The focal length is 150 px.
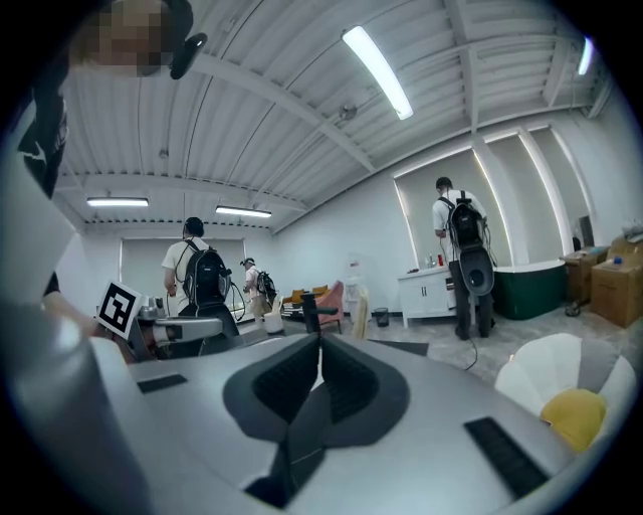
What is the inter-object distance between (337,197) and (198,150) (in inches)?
114.44

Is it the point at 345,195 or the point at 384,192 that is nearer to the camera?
the point at 384,192

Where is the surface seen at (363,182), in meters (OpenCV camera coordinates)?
(0.894, -1.649, 3.045)

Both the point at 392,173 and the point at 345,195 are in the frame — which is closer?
the point at 392,173

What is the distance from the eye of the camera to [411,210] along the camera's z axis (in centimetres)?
249.0

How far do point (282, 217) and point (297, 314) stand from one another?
2.90m

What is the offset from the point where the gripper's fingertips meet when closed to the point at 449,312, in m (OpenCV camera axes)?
(1.729, 0.684, 1.516)

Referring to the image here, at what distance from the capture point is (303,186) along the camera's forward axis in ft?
10.36

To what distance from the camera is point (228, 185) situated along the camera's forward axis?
246.6 cm

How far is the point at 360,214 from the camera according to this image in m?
3.12

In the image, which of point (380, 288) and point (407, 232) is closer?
point (407, 232)

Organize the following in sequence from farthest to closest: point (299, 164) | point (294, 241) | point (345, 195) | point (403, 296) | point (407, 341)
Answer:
point (294, 241)
point (345, 195)
point (299, 164)
point (403, 296)
point (407, 341)

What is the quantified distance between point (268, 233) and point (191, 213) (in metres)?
2.64

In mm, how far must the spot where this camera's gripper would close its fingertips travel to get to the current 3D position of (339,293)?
2404

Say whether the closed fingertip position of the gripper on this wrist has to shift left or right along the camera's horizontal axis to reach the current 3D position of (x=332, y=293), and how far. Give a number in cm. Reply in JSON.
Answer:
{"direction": "right", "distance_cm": 16.1}

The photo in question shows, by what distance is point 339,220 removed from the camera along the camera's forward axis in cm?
347.8

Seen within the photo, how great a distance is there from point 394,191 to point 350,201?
99.5cm

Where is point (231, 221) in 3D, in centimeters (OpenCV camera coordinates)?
(-267.9, -106.6, 400.9)

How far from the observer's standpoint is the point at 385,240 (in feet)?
9.19

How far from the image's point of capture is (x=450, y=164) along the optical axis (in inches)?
76.67

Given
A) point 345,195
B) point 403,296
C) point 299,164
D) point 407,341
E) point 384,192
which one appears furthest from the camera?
point 345,195

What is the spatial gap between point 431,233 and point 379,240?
0.98 meters

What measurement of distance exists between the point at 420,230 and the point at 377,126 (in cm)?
187.5

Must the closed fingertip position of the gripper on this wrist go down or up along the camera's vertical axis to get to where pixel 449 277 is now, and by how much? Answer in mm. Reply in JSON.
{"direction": "down", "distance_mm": 201}

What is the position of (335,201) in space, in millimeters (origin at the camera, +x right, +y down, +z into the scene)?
(309, -1368, 3535)

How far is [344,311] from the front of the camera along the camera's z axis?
317.9 cm

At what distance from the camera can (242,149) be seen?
1798 millimetres
